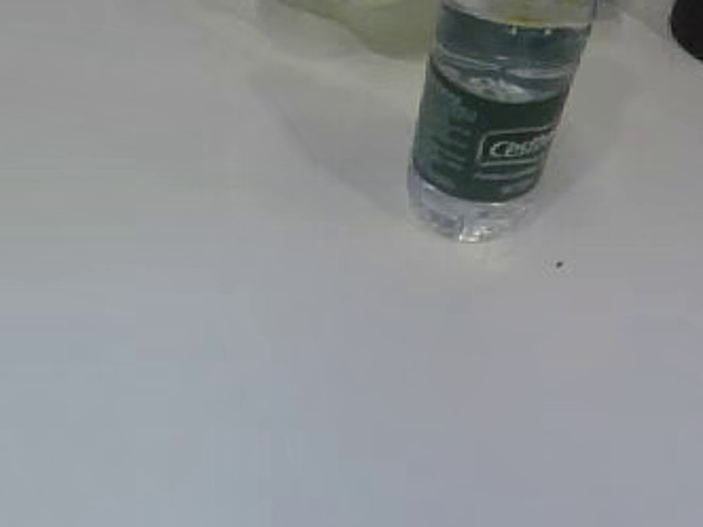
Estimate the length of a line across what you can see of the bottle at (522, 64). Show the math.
Actual span ~ 5.6 cm
Edge pixels: (431, 45), (572, 75)
Span in the image = sqrt((572 - 431)**2 + (75 - 45)**2) = 144 px
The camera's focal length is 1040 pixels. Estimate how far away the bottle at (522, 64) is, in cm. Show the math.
Depth = focal length * actual span / span in the image = 1040 * 5.6 / 144 = 40.4 cm
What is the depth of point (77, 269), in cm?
45.8
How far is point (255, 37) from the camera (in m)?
0.569
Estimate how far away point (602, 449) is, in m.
0.408
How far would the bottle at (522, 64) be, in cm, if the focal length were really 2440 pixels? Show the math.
Depth = focal length * actual span / span in the image = 2440 * 5.6 / 144 = 94.9 cm
